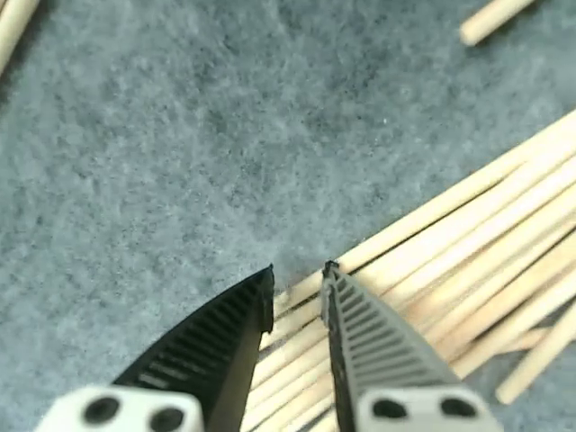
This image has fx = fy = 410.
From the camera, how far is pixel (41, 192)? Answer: 5 inches
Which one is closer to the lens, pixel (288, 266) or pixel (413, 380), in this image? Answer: pixel (413, 380)
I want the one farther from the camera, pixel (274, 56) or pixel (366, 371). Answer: pixel (274, 56)
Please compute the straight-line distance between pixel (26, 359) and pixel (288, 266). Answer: 4 inches
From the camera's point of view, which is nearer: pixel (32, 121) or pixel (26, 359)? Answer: pixel (32, 121)
